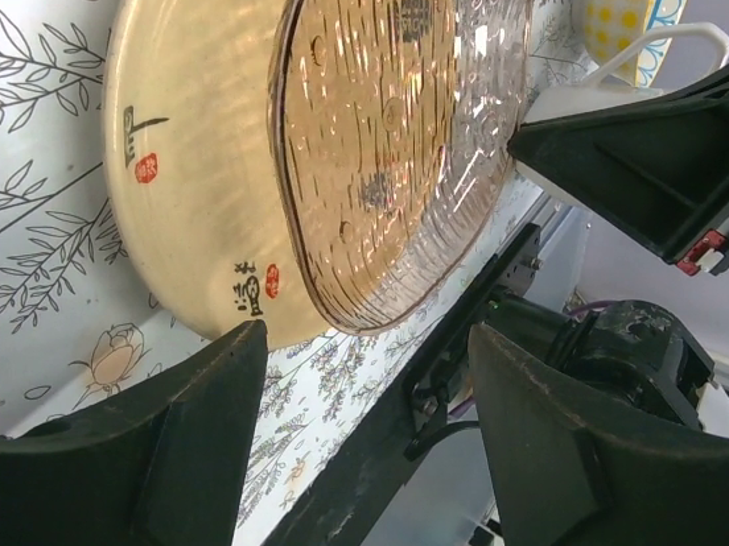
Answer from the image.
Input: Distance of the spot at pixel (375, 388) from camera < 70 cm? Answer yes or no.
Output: yes
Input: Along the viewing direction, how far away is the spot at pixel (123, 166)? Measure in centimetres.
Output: 11.7 cm
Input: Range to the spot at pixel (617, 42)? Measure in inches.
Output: 12.4 in
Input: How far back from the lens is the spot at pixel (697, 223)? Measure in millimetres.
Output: 208 mm
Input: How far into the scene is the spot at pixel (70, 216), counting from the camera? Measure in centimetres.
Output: 12.7 cm
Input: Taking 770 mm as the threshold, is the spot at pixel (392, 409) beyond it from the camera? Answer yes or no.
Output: no
